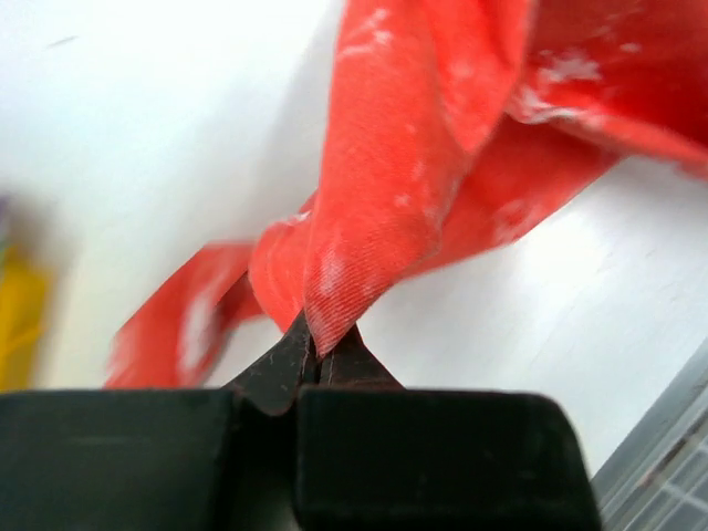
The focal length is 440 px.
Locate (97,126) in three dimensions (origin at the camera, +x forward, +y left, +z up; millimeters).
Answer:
(358, 206, 119)

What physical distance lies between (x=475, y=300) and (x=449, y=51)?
0.689ft

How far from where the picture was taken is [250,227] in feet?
1.156

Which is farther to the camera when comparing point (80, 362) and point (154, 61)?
point (80, 362)

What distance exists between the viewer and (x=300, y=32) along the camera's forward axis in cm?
31.3

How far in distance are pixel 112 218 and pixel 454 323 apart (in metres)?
0.302

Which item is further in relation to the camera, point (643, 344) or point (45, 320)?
point (45, 320)

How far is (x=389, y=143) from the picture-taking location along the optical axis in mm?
140

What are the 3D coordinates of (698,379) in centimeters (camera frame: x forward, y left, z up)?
(31.7, -26.0, -8.1)

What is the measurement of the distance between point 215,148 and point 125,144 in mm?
80

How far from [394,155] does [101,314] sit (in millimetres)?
362

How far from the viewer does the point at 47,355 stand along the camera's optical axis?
40.8 centimetres

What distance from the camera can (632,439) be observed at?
0.334 m

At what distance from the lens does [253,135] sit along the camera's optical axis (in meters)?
0.336

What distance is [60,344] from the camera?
413mm

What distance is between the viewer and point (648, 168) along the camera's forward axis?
0.958ft

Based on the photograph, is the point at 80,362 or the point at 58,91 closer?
the point at 58,91
